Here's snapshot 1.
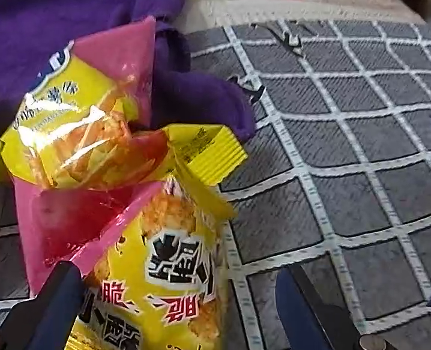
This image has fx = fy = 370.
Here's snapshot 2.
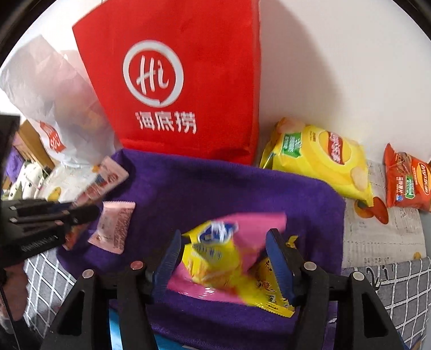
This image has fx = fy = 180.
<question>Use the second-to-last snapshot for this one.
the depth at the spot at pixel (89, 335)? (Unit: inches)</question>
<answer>4in</answer>
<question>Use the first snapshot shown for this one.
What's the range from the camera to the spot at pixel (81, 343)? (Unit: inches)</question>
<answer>4in</answer>
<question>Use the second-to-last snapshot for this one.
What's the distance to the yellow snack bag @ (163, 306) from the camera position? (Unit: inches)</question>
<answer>4in</answer>
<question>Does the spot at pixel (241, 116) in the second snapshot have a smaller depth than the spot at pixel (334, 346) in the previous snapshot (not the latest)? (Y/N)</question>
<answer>N</answer>
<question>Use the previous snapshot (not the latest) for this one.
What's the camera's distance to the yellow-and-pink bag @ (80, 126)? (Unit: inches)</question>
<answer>4in</answer>
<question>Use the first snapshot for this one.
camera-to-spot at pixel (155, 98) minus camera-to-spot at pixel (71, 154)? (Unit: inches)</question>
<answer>2in</answer>
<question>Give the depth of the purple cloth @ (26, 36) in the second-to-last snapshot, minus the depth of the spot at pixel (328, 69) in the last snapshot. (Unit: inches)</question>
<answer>3in</answer>
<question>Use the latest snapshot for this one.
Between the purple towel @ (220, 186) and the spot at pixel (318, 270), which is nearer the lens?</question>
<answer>the spot at pixel (318, 270)</answer>
